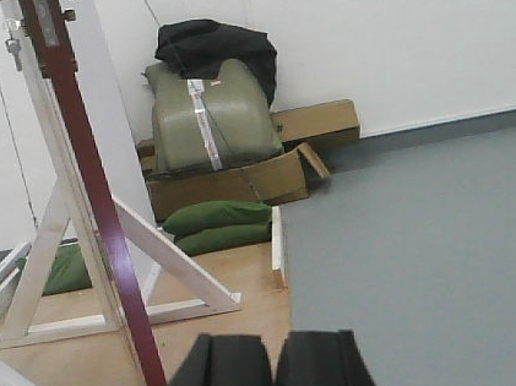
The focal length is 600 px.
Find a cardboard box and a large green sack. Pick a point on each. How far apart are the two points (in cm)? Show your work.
Cardboard box: pixel (327, 125), depth ≈ 315.5 cm
Large green sack: pixel (234, 101), depth ≈ 291.8 cm
Difference in the image plane ≈ 47.8 cm
Depth difference = 315.5 − 291.8 = 23.7 cm
Distance = √(difference in the image plane² + depth difference²) = √(47.8² + 23.7²) = 53.4 cm
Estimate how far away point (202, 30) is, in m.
3.047
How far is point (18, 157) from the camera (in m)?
2.635
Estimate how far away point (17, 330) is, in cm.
210.8
